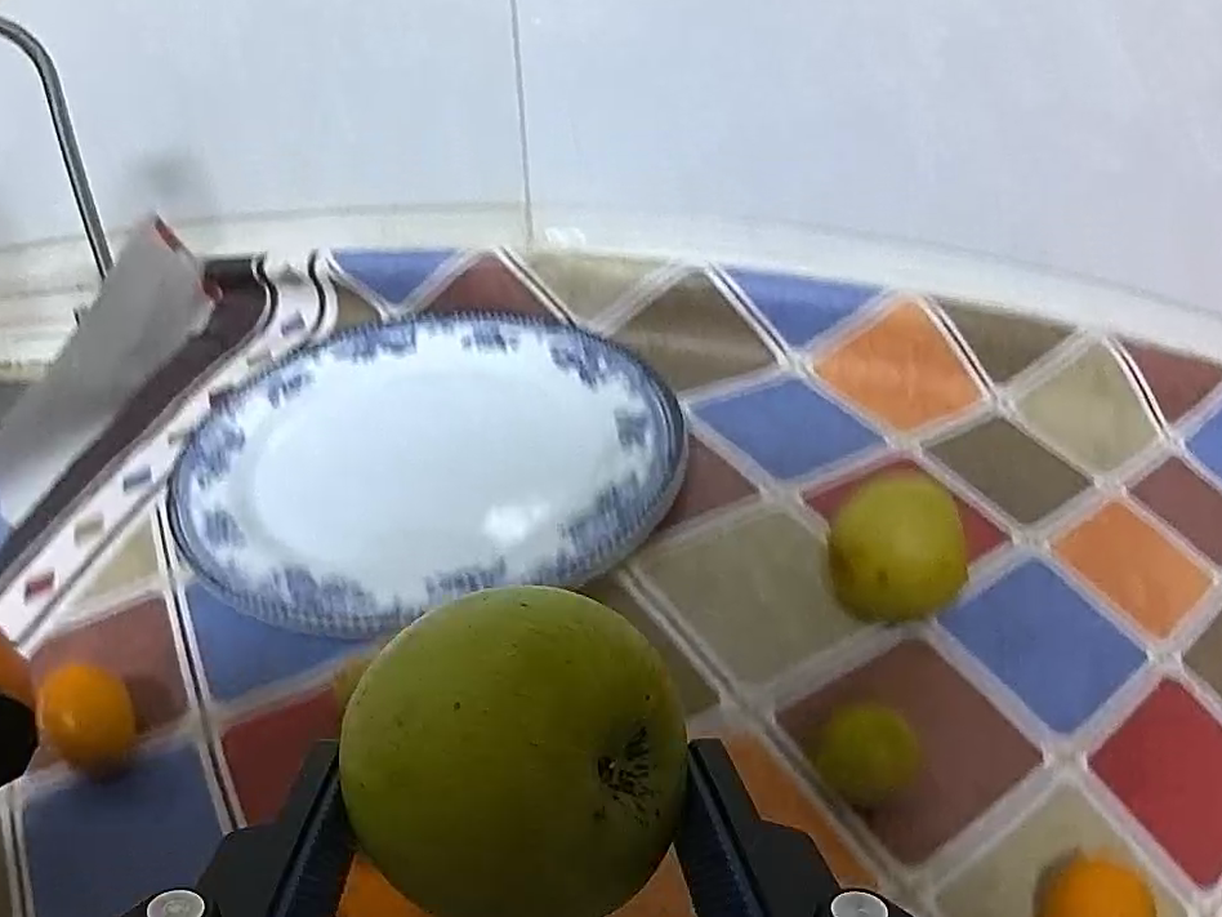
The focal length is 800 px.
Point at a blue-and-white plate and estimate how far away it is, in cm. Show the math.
Pixel: (400, 467)
Opposite edges: (173, 528), (677, 403)
Apparent size = √((677 - 173)² + (528 - 403)²) = 519 px
True size ≈ 21.6 cm
Distance = focal length × true size / apparent size = 800 × 21.6 / 519 = 33.3 cm
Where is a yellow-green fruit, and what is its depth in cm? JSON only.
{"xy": [514, 735], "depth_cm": 9.0}
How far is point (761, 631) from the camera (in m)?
0.256
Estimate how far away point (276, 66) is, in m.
0.376
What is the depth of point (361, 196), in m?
0.425
